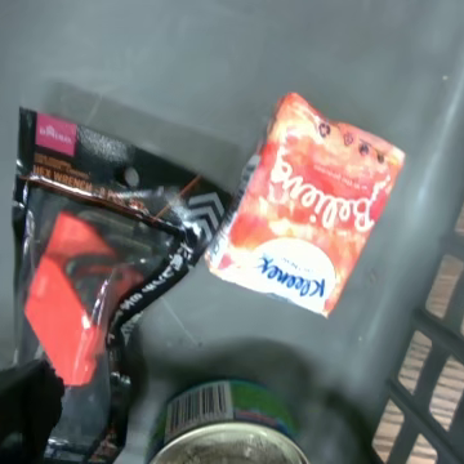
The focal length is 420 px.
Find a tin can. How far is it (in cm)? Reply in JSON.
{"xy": [224, 423], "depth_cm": 17.1}
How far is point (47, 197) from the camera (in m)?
0.162
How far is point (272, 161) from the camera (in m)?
0.150
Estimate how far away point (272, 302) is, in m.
0.199
